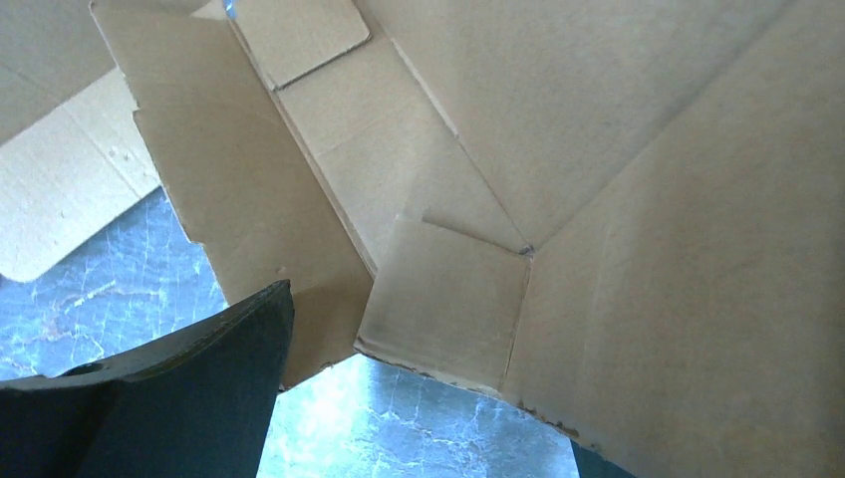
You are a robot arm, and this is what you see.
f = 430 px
**Question:** Need depth of the box seen at (482, 204) from the camera. I need it in metres.
**Answer:** roughly 0.168 metres

**Question:** The gripper needs to line up with the box seen at (482, 204); what side-to-side move does that take? I need it in metres.
**Answer:** right 0.026 metres

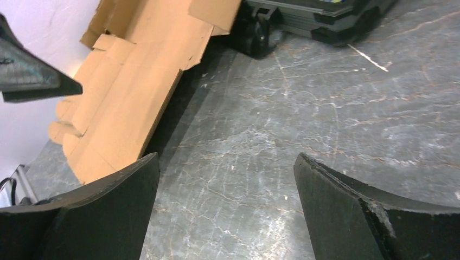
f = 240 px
**Question:** Need depth of the cardboard seen at (152, 47) from the camera. I need it in metres.
**Answer:** roughly 0.473 metres

**Question:** The gripper needs to line up with the cardboard seen at (152, 47); what side-to-side move does that take? I need it in metres.
**Answer:** left 0.153 metres

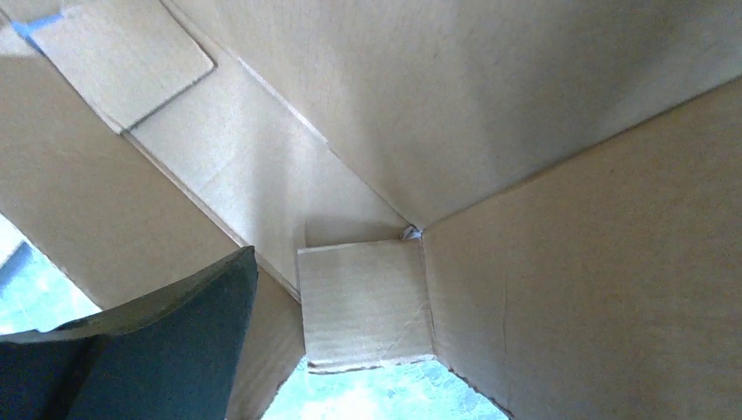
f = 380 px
**Question:** Need depth of the cardboard seen at (364, 290) from the camera. I need it in metres.
**Answer:** roughly 0.192 metres

**Question:** The gripper needs to line up with the box seen at (140, 197); what side-to-side move does that take? I need it in metres.
**Answer:** left 0.108 metres

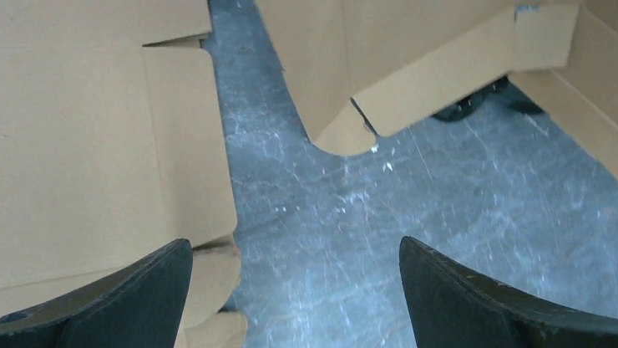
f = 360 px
**Question:** Need depth of the cardboard seen at (208, 345) from the camera. I need it in metres.
**Answer:** roughly 0.295 metres

**Question:** The gripper needs to line up with the box seen at (85, 169); what side-to-side move does that take? I need it in metres.
**Answer:** left 0.166 metres

